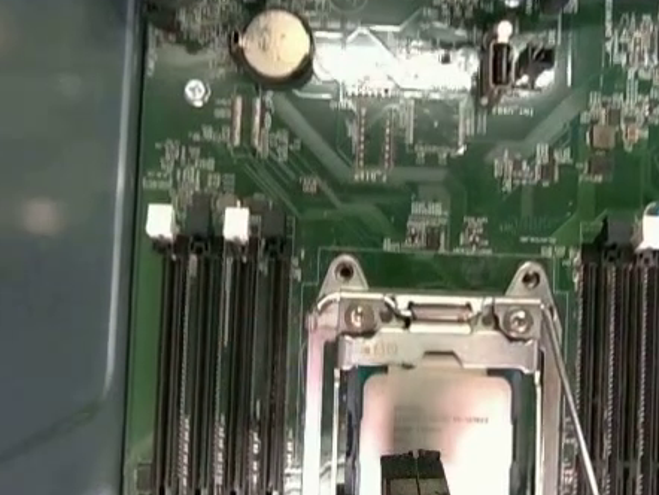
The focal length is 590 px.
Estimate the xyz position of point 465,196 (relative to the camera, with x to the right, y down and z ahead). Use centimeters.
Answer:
(4.1, -1.6, 17.6)

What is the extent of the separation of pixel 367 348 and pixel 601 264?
0.241 ft

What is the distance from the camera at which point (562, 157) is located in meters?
0.175

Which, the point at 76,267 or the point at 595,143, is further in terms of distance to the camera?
the point at 595,143

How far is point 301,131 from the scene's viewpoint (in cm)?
17.9

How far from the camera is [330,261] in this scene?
177 mm

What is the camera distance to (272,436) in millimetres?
175

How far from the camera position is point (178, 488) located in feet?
0.576

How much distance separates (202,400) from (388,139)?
9.4 centimetres

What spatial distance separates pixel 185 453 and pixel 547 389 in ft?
0.353

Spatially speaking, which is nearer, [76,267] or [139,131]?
[76,267]

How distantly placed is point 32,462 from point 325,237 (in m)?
0.092

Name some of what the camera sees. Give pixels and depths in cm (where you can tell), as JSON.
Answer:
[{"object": "socket", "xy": [346, 428], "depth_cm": 17.0}, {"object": "motherboard", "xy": [410, 160], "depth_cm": 17.7}, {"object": "cpu", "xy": [442, 419], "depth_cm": 16.6}, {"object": "thin lever wire", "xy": [579, 431]}]

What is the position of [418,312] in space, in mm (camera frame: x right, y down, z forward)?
(26, 19, 170)

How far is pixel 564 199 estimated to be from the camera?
0.572ft

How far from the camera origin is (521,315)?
0.168 m

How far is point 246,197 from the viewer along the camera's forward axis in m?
0.179
